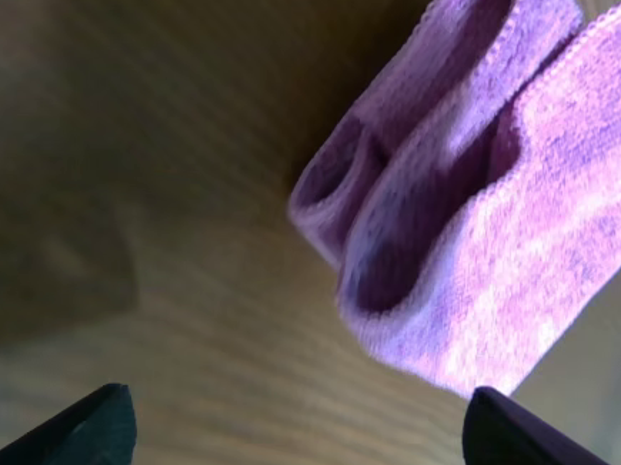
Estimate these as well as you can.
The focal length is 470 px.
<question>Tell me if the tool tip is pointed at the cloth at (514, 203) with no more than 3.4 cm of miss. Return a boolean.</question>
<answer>false</answer>
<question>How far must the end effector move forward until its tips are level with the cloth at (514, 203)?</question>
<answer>42 mm</answer>
